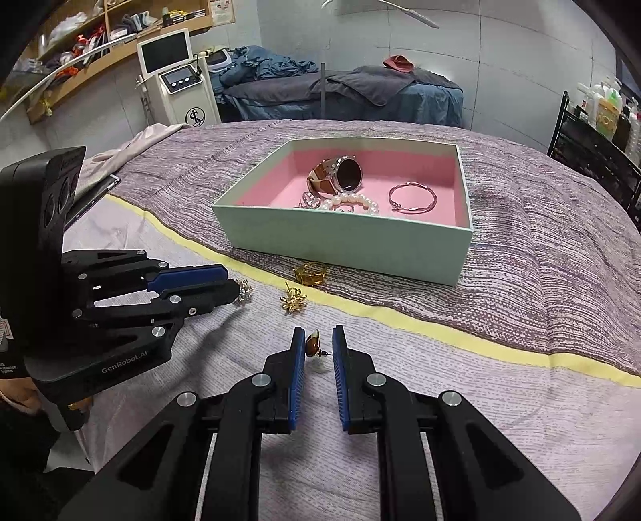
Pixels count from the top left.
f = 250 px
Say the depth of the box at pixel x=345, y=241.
16.3 cm

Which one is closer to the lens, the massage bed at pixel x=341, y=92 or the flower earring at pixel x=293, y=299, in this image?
the flower earring

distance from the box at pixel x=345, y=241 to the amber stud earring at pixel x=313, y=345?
7.2 cm

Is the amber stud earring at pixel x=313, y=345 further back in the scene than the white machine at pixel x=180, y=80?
no

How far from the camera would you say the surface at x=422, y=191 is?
23.4 cm

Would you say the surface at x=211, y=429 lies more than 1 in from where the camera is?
yes

